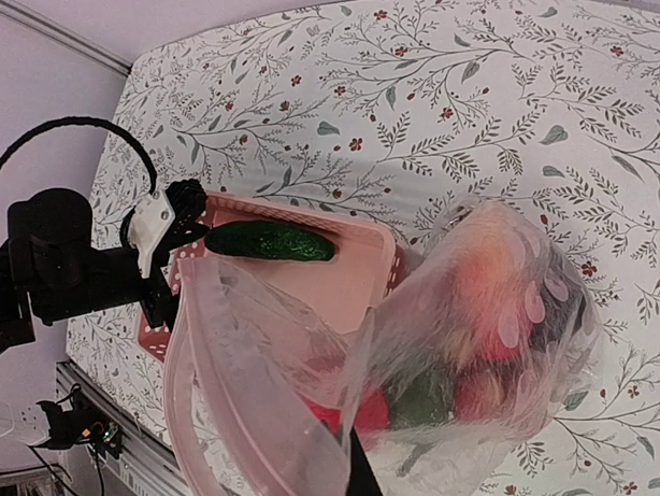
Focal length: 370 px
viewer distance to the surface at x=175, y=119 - 56.9 centimeters
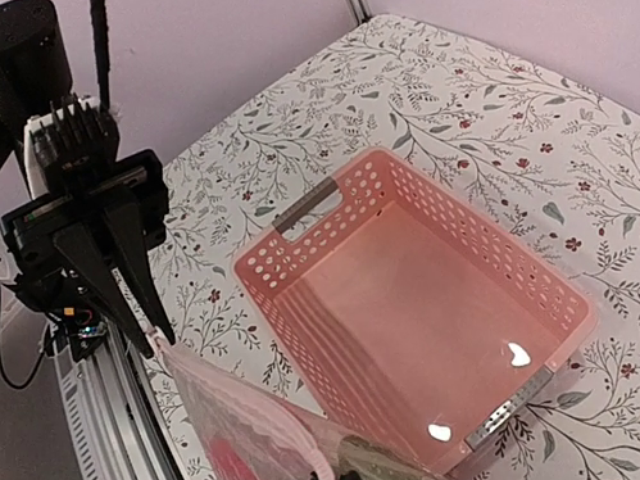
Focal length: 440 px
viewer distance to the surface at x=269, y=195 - 61.3 centimeters
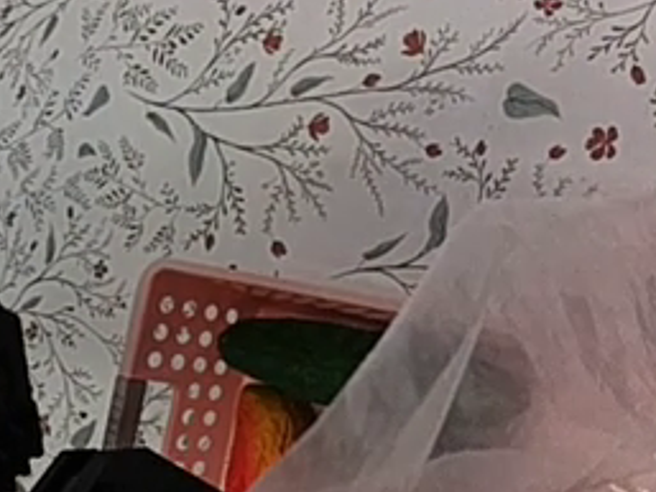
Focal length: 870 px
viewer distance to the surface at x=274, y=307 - 47.1 centimeters
